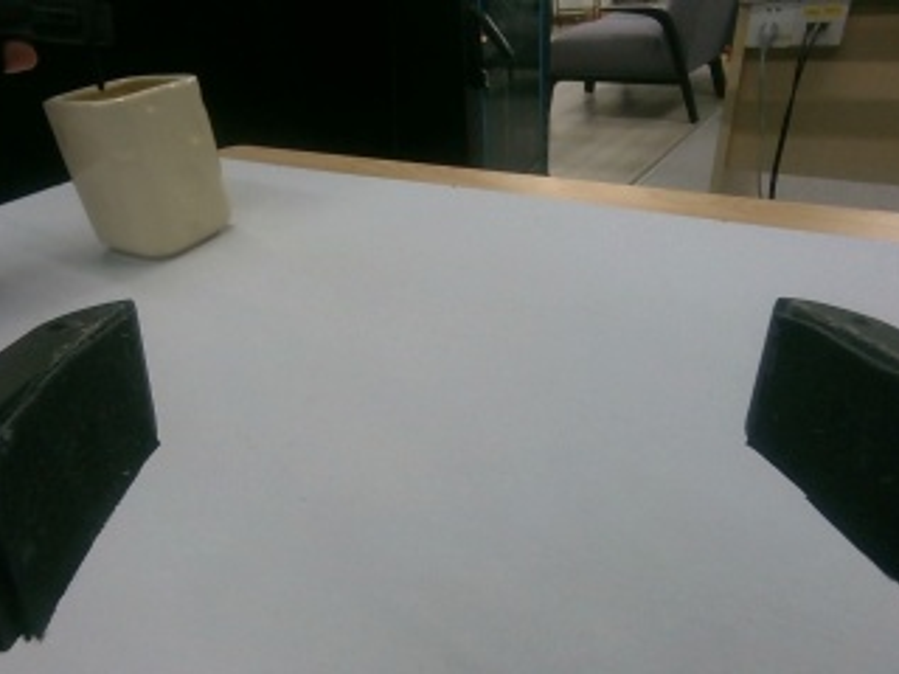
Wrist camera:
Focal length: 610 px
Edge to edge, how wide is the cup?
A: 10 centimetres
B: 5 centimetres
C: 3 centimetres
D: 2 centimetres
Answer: A: 10 centimetres
